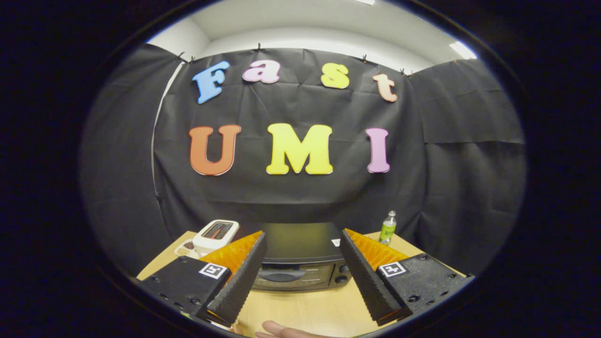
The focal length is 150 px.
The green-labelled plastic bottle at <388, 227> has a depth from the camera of 531 mm.
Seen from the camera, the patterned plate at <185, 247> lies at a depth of 442 mm.
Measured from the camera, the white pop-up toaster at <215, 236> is 402 mm away.
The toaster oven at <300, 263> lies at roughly 286 mm from the camera.
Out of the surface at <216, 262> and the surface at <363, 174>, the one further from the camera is the surface at <363, 174>.
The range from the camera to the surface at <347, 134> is 836 mm.
